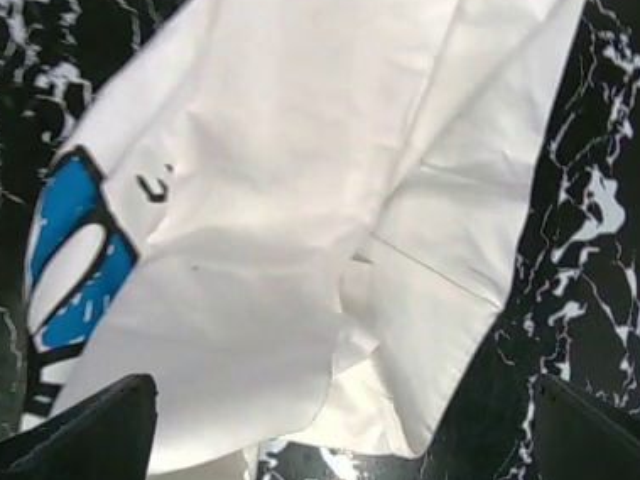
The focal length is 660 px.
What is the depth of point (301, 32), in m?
0.33
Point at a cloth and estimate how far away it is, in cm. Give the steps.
Location: (281, 213)
Endpoints: (80, 124), (512, 259)
Apparent span = √((512 - 80)² + (259 - 124)²) = 453 px
Real span ≈ 24.6 cm
Distance = focal length × real span / apparent span = 660 × 24.6 / 453 = 35.8 cm
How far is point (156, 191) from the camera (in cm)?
33.8
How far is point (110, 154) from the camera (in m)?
0.35
